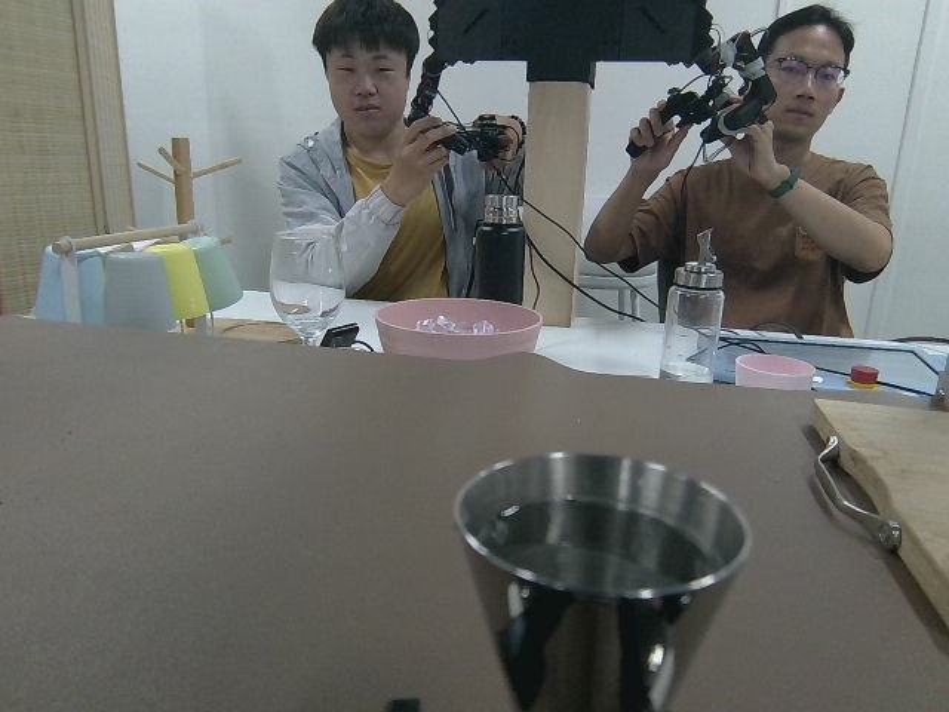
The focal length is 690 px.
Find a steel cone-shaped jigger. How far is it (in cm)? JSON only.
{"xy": [604, 556], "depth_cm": 13.0}
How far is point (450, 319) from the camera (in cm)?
88.4
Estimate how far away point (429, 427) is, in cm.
45.0
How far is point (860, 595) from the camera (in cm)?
28.7
